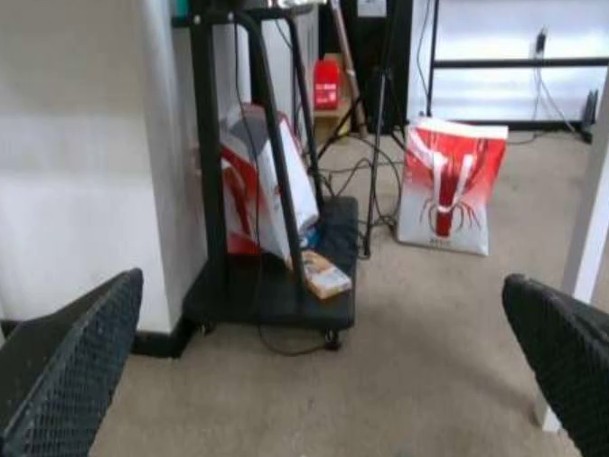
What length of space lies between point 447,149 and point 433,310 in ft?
1.336

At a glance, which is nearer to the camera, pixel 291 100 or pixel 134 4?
pixel 134 4

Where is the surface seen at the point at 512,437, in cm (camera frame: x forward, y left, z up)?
(81.2, -38.8, -29.3)

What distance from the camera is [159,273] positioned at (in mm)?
951

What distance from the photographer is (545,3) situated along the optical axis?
2586mm

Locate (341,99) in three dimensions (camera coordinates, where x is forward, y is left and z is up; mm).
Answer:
(2554, -213, 548)

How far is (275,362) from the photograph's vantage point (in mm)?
989

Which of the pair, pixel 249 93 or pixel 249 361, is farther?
pixel 249 93

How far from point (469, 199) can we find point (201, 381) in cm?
89.3

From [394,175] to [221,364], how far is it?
50.47 inches

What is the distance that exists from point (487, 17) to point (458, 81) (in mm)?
303

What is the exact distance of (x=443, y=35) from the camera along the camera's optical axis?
2.686 m

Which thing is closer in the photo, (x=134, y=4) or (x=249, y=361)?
(x=134, y=4)

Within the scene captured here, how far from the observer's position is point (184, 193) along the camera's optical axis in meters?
1.058

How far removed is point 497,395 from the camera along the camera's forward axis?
0.904 meters

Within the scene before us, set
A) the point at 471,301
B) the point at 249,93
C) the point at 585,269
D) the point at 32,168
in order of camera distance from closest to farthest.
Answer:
the point at 585,269 < the point at 32,168 < the point at 471,301 < the point at 249,93

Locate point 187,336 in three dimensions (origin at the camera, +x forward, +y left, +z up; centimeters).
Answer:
(104.5, 28.5, -19.8)

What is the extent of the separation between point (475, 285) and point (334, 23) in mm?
1766

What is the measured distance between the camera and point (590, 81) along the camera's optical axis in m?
2.602

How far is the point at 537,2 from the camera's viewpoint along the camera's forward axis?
8.490 ft

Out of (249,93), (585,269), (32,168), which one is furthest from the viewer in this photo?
(249,93)

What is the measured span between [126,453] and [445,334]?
0.750 m

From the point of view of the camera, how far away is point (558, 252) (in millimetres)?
1426
